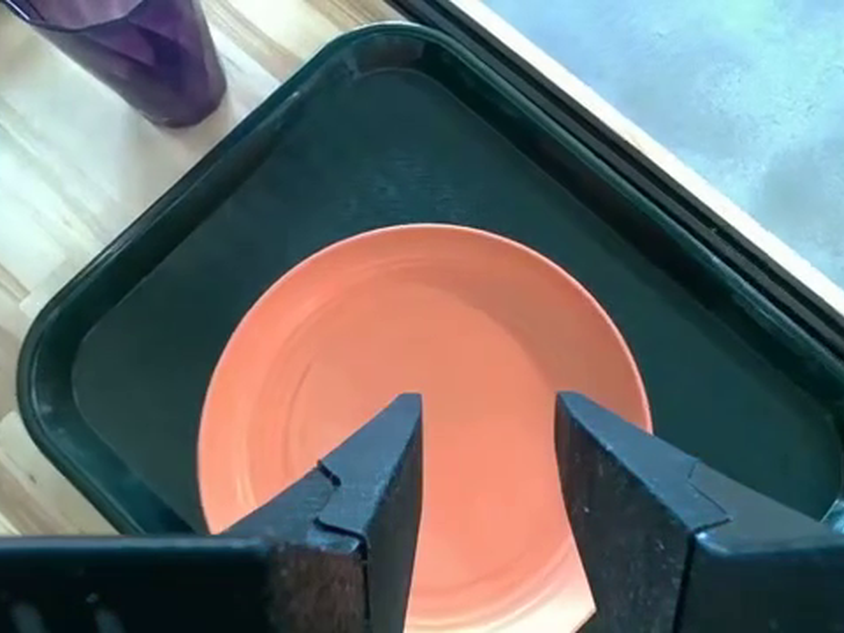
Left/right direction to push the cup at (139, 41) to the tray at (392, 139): right.
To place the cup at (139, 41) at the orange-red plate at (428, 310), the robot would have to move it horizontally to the right in the image.
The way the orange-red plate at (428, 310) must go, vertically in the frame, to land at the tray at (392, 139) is up.
